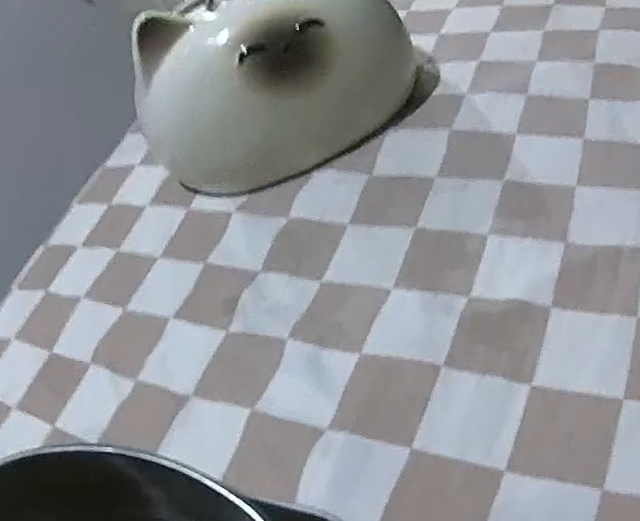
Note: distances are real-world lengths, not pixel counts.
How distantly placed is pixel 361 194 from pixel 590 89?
15.4 centimetres

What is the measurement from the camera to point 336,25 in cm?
40.4

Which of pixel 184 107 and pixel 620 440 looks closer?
pixel 620 440

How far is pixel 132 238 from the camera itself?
1.430ft

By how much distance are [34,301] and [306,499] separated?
0.842ft

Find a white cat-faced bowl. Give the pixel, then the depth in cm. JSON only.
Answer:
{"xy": [277, 90], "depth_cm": 41.0}

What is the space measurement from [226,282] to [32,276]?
0.548ft

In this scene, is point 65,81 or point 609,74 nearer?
point 609,74

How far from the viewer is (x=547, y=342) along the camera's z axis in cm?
27.8

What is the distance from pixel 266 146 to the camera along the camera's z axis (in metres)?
0.42

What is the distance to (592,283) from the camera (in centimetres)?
29.1

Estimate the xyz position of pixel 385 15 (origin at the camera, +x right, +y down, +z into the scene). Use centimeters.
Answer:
(4.2, -15.6, 41.9)

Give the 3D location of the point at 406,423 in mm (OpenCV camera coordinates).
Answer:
(36, 65, 274)

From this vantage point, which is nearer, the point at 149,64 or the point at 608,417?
the point at 608,417

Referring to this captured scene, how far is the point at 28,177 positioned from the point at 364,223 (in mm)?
827

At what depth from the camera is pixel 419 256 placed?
33.6 centimetres

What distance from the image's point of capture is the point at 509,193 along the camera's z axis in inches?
13.67

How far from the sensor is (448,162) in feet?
1.25
